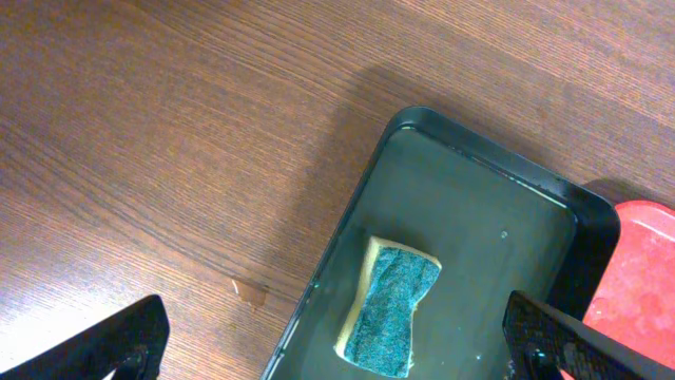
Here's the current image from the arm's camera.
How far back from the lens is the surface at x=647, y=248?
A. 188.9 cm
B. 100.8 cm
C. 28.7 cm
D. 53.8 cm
C.
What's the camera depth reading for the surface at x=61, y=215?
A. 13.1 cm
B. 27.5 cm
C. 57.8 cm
B.
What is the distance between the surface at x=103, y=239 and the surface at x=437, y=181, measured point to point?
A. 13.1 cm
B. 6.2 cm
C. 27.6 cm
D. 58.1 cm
C.
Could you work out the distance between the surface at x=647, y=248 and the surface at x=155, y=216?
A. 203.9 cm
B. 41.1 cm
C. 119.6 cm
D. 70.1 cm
B.
